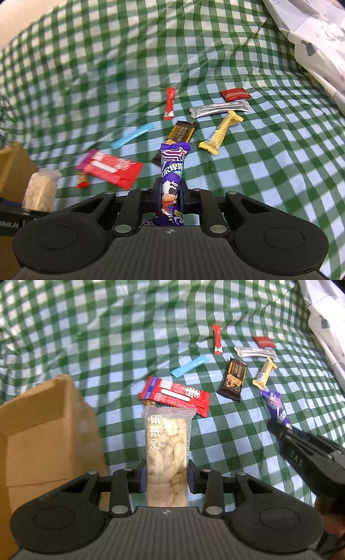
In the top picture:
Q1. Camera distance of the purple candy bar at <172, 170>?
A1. approximately 13.7cm

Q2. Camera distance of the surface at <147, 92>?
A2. approximately 41.2cm

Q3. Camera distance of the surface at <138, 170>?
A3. approximately 28.9cm

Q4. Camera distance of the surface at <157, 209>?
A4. approximately 9.3cm

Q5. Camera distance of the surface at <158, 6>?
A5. approximately 34.4cm

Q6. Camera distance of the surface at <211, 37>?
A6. approximately 39.9cm

